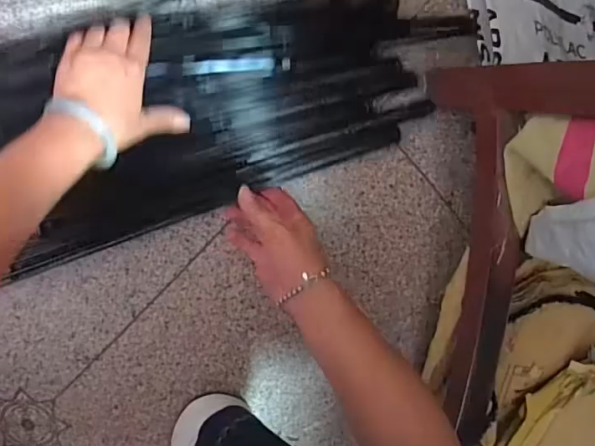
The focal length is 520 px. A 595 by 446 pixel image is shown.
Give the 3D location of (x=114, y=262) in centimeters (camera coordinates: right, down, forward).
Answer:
(-19.9, 4.4, 53.9)

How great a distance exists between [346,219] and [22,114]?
370 millimetres

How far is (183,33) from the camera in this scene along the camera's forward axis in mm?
489

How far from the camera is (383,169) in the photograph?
587mm

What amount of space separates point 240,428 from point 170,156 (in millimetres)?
284

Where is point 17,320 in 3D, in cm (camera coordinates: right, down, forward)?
(-32.3, 11.8, 53.0)

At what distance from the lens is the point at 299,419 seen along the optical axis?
647mm

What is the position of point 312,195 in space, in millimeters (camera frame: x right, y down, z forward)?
(17, -30, 578)

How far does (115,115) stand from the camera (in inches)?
15.53

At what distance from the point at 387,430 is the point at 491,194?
0.779 feet

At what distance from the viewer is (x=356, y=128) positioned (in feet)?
1.865

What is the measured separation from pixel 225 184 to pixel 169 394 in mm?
268

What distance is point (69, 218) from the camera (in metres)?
0.507

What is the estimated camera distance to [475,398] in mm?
528

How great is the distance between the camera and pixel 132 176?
0.514 meters

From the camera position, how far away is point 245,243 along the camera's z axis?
0.529 meters
